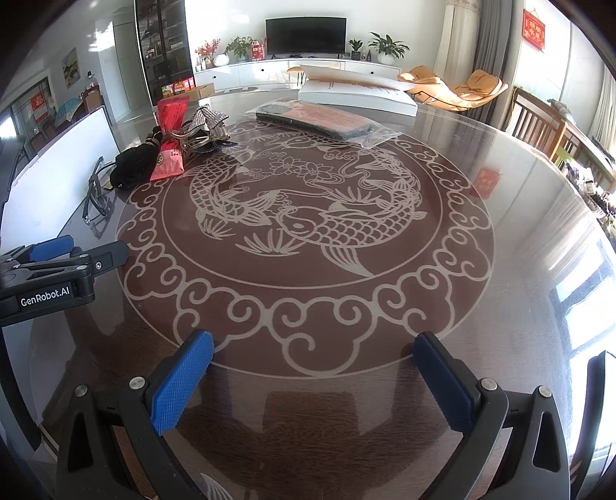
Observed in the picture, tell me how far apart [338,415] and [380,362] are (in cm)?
3.4

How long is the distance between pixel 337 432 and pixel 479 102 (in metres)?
2.289

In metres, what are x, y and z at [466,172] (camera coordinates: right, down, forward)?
(0.183, -0.108, 0.223)

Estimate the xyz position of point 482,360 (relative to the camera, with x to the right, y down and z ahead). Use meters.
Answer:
(0.100, 0.057, 0.104)

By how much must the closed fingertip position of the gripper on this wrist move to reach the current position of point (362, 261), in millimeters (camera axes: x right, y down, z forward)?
(30, -38, 16)

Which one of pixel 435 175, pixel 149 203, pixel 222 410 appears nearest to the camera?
pixel 222 410

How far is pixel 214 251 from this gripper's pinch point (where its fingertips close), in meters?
0.082

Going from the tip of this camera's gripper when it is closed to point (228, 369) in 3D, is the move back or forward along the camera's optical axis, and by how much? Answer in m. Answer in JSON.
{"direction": "back", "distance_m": 0.023}

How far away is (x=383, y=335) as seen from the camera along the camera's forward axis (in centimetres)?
11.7

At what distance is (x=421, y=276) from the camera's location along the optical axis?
139 mm

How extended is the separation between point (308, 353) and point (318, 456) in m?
0.053

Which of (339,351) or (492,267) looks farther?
(492,267)

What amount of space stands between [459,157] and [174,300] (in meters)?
0.344

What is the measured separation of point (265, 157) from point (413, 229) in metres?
0.158

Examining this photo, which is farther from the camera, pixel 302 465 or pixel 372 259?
pixel 372 259

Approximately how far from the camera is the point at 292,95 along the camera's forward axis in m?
0.373

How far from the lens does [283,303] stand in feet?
0.422

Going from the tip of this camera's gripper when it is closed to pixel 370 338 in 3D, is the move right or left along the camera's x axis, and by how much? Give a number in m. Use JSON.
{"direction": "right", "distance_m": 0.029}

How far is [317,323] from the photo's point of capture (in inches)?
4.80

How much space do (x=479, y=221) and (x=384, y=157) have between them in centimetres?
11.7

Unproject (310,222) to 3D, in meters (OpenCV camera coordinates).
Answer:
(-0.001, -0.029, 0.165)

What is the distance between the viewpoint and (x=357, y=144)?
0.242m

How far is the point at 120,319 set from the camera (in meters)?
0.117

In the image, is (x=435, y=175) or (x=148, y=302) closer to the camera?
(x=148, y=302)

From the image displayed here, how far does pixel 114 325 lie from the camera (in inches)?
4.47

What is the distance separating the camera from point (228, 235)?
15.8 cm

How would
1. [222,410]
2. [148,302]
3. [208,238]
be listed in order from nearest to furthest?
[222,410] < [148,302] < [208,238]
